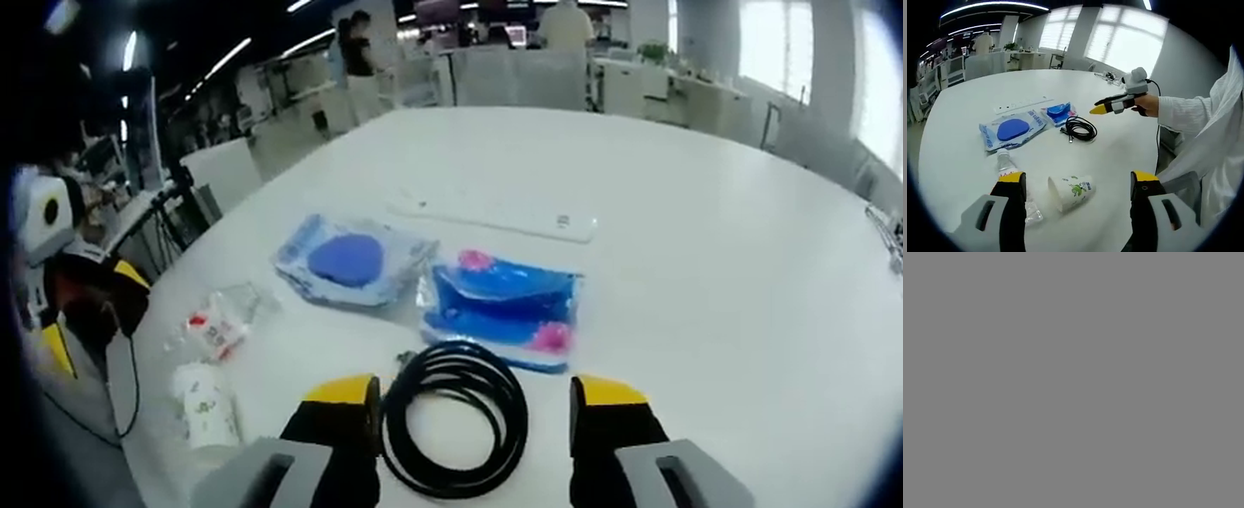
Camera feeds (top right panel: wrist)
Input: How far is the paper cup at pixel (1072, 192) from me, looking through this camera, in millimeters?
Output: Roughly 172 mm from the viewpoint.
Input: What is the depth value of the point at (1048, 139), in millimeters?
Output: Looks like 331 mm.
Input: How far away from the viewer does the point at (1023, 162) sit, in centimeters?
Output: I'd say 24.4 cm.
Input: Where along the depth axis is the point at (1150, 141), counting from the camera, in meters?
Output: I'd say 0.495 m.
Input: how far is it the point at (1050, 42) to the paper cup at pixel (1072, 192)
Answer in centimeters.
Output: I'd say 435.1 cm.
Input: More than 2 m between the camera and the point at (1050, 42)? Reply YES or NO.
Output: YES
